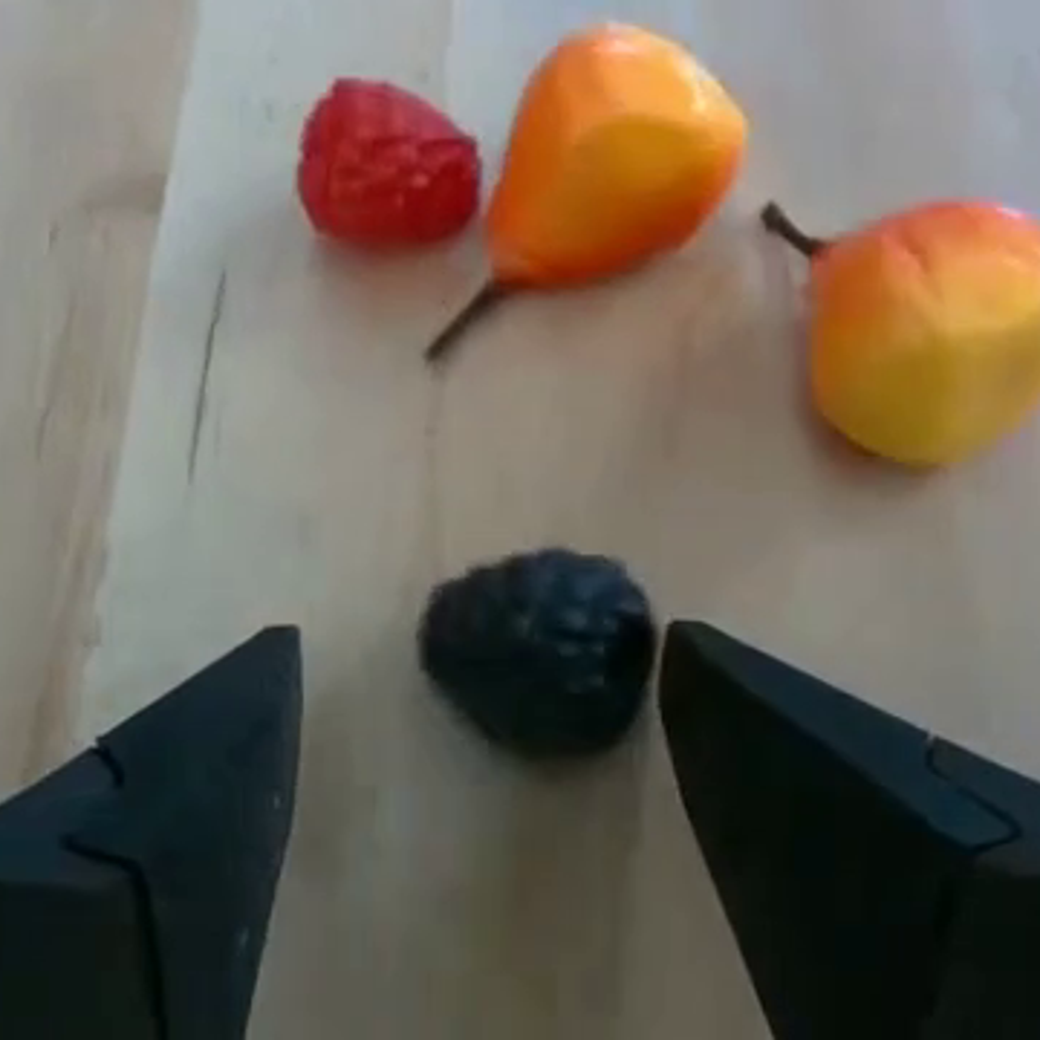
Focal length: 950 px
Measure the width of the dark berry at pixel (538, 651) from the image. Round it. Around 3 centimeters
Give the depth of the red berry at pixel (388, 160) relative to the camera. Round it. Around 13 centimeters
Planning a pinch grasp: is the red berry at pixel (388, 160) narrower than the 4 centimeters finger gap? Yes
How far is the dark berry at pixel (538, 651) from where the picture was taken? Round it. Around 10 centimeters
